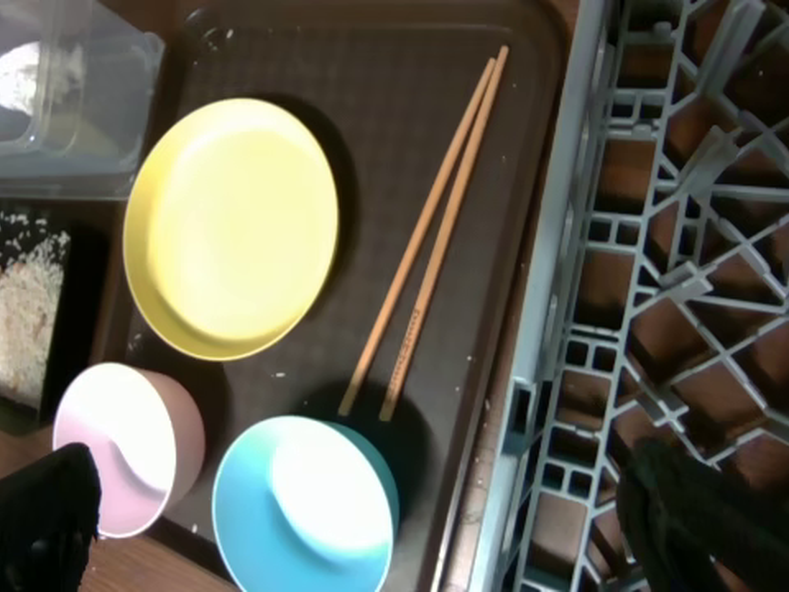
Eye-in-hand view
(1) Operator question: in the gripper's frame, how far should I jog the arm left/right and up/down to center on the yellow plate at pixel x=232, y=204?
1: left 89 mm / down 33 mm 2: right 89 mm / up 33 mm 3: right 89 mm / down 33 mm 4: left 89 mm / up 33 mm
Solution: 1
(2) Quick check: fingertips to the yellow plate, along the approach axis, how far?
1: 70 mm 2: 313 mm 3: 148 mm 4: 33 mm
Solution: 2
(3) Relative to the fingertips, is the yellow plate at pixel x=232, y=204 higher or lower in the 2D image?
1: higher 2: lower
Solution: 1
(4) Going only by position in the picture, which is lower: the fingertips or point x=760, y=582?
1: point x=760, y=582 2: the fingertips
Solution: 1
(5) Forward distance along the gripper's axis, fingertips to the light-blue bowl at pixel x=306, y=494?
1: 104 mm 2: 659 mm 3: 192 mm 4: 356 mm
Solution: 3
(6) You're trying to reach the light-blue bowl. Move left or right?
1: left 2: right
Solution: 1
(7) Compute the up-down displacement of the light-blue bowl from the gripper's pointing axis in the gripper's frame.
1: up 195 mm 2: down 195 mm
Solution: 2
